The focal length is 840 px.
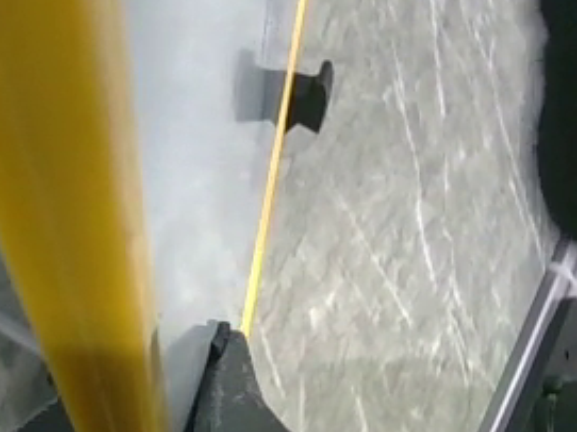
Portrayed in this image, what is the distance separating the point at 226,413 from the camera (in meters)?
0.098

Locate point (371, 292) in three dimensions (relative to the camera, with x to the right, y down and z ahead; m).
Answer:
(0.038, 0.036, 0.393)

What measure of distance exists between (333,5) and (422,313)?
6.25 inches

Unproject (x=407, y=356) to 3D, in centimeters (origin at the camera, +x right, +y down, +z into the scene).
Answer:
(5.7, 6.8, 40.7)

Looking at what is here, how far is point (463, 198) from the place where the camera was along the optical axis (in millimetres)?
484

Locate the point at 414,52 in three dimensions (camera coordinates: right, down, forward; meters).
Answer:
(0.068, -0.089, 0.468)

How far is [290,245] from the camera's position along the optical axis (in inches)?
13.79

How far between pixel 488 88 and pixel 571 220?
41.2cm

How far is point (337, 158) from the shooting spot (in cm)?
39.0

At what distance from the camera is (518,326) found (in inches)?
20.22

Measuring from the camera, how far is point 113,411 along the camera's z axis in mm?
74

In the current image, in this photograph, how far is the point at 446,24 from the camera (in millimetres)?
506

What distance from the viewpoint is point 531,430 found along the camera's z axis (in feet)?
1.573

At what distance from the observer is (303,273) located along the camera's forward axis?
354mm
